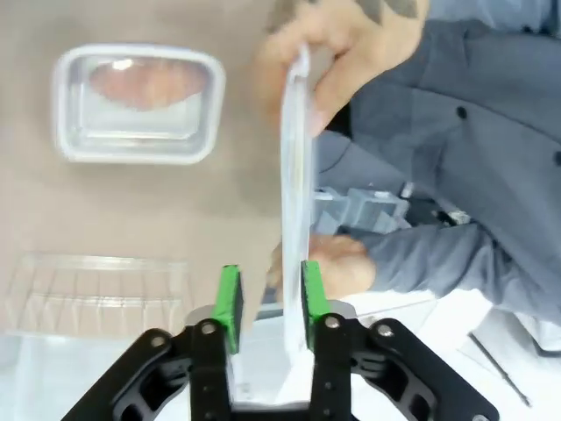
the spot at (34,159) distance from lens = 0.330 m.
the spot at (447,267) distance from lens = 0.385 m.
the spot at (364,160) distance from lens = 1.673 m.
